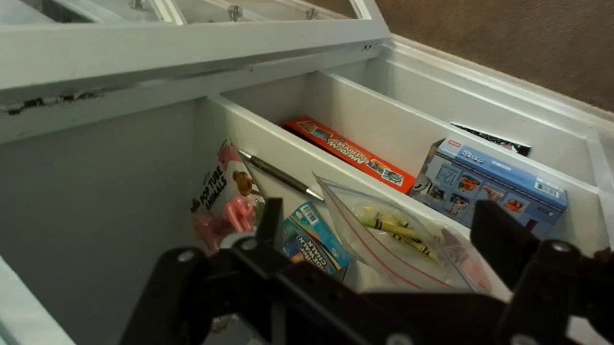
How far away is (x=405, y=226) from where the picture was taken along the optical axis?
365 millimetres

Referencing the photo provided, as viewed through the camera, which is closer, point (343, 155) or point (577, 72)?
point (343, 155)

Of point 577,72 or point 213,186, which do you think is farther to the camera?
point 577,72

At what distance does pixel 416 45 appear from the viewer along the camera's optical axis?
948 millimetres

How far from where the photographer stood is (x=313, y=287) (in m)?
0.088

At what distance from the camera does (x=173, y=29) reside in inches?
16.14

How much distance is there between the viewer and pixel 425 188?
0.597 meters

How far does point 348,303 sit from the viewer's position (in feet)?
0.271

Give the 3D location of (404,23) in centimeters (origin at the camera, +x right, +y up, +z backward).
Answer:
(26.3, 41.9, -97.9)

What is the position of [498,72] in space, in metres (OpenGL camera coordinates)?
(0.471, 0.253, -0.881)

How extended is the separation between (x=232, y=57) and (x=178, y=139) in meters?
0.141

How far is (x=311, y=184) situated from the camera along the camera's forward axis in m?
0.428

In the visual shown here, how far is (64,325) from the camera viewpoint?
1.619 feet

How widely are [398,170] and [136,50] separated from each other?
476mm

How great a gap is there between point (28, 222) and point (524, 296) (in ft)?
1.493

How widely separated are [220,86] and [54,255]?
294mm

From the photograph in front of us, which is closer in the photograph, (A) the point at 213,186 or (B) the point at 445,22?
(A) the point at 213,186

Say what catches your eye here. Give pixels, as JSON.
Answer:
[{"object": "clear bag", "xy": [388, 253]}]
